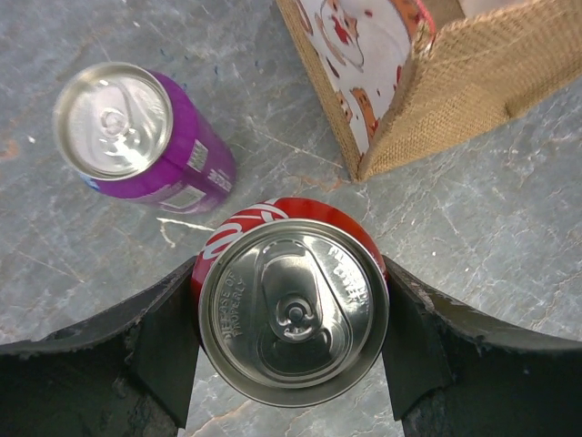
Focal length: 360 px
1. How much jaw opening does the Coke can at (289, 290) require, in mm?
55 millimetres
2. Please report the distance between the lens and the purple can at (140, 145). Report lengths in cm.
15.6 centimetres
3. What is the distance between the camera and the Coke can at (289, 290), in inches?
3.9 inches
